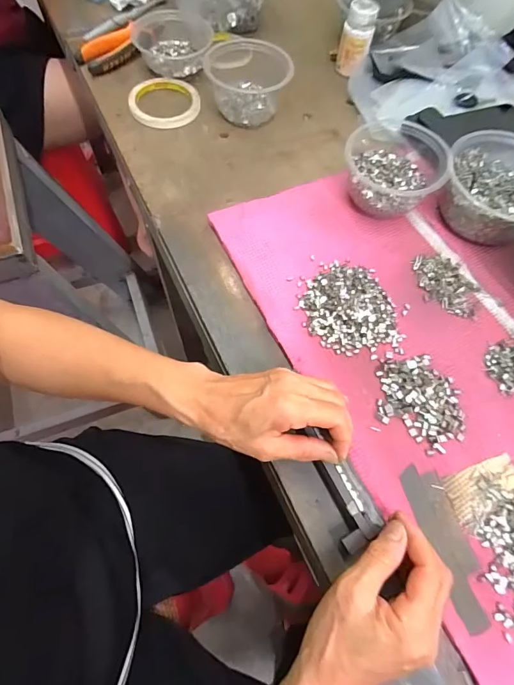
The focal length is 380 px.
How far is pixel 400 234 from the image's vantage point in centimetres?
44.3

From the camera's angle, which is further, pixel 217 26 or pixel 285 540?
pixel 285 540

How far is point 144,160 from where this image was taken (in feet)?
1.625

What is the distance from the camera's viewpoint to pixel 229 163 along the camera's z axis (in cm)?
49.1

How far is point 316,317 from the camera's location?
0.390 m

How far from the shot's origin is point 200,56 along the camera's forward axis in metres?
0.533

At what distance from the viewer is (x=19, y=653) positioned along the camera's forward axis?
0.236 m

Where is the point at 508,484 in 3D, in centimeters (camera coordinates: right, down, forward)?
(22.2, 12.6, 33.3)

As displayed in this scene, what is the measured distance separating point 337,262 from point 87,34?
53.0 cm

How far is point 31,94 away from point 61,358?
30.27 inches

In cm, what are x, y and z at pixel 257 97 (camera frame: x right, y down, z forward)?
(0.1, -34.3, 52.7)

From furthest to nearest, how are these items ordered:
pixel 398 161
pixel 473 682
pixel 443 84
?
1. pixel 443 84
2. pixel 398 161
3. pixel 473 682

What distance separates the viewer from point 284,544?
0.915 metres

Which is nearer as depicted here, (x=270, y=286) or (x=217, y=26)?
(x=270, y=286)

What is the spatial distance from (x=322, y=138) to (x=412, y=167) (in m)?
0.140

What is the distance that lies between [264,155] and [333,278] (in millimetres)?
216

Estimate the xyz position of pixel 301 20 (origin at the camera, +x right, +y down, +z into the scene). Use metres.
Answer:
(0.071, -0.512, 0.598)

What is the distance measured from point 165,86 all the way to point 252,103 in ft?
0.438

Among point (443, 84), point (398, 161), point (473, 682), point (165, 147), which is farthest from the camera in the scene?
point (443, 84)

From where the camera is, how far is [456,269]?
426mm

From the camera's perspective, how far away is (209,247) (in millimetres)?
435

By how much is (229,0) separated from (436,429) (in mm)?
694

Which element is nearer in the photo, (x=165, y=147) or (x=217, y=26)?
(x=165, y=147)
